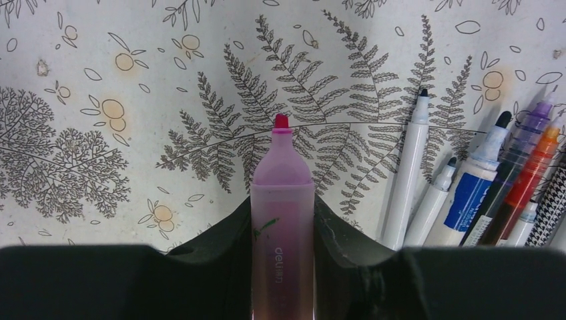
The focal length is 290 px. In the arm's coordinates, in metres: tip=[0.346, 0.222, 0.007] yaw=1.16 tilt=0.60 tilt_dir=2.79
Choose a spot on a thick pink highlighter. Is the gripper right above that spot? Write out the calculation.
Thick pink highlighter: pixel (281, 201)
Where the gripper would land: (284, 198)
Gap right in the picture ≈ 0.001 m
Gap up in the picture ≈ 0.015 m
Picture right, in the arm's axes = (cos(yaw), sin(yaw)) = (cos(1.16), sin(1.16)) = (0.399, 0.917)
Picture up, in the arm's axes = (-sin(yaw), cos(yaw)) = (-0.917, 0.399)
Move = gap right * picture right + gap up * picture up = 0.001 * (0.399, 0.917) + 0.015 * (-0.917, 0.399) = (-0.013, 0.007) m
New position = tip + move = (0.346, 0.222) + (-0.013, 0.007) = (0.333, 0.229) m
Length of the move = sqrt((-0.013)^2 + 0.007^2) = 0.015 m
Lined up (within 0.02 m)? 0.015 < 0.02, so yes
